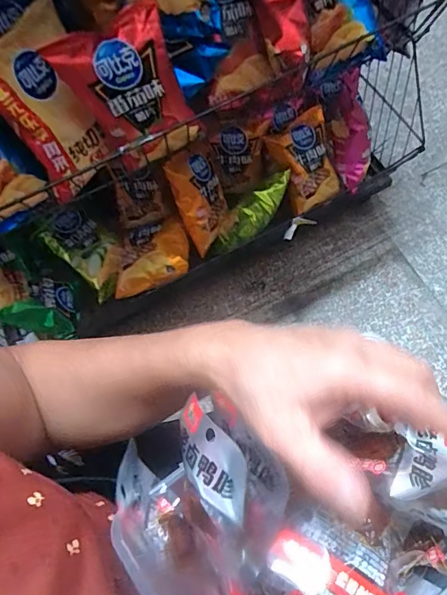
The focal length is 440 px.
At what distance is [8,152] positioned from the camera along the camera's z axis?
68.1cm

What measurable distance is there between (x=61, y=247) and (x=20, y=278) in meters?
0.103

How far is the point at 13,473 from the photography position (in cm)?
24.1

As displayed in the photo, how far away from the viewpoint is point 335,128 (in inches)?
36.79

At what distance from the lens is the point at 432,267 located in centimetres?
96.1

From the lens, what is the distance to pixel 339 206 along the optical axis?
108.0 centimetres

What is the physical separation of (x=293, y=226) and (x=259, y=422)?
67.0 centimetres

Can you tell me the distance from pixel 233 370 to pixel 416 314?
31.24 inches

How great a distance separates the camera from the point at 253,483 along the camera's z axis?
0.236 m

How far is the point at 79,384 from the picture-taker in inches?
12.55

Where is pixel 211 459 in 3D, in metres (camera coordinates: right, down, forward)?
(-0.004, 0.089, 0.231)

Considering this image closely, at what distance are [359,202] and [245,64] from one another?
0.482m

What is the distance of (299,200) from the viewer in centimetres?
96.2

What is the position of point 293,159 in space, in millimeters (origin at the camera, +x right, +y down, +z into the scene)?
(154, -267, 914)

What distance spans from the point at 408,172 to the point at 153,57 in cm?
73.3

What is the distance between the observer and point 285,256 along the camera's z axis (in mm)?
1057

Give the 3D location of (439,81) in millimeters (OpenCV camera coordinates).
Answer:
(609, -584, 1216)
